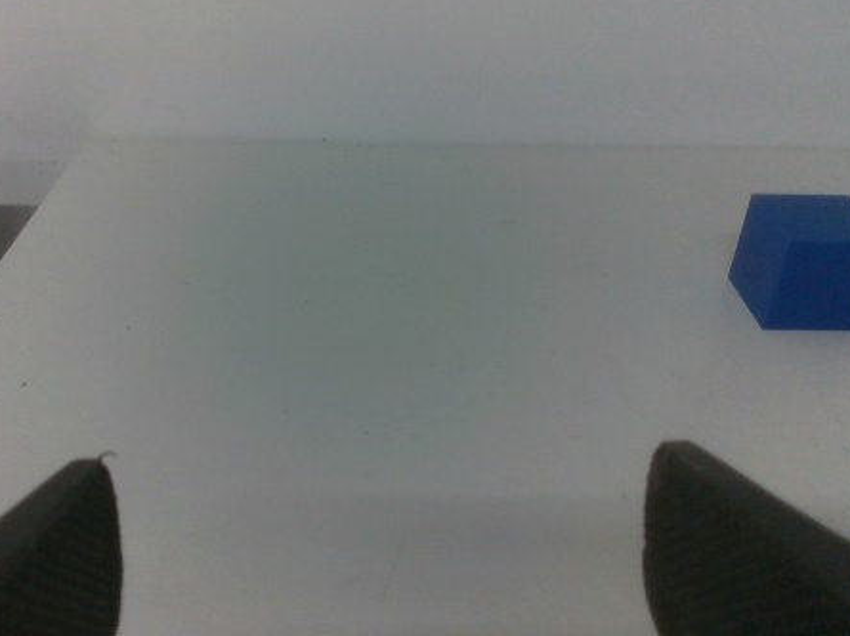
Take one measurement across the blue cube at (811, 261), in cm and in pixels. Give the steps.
Actual size ~ 6.7 cm
Opposite edges: (809, 329), (813, 195)
Size in pixels = sqrt((813 - 809)**2 + (329 - 195)**2) = 134 px
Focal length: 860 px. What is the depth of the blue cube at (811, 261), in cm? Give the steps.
Depth = focal length * actual size / size in pixels = 860 * 6.7 / 134 = 43.0 cm
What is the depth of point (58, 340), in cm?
41.3
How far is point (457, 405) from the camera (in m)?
0.376
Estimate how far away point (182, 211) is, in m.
0.530
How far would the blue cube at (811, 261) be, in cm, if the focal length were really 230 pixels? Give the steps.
Depth = focal length * actual size / size in pixels = 230 * 6.7 / 134 = 11.5 cm
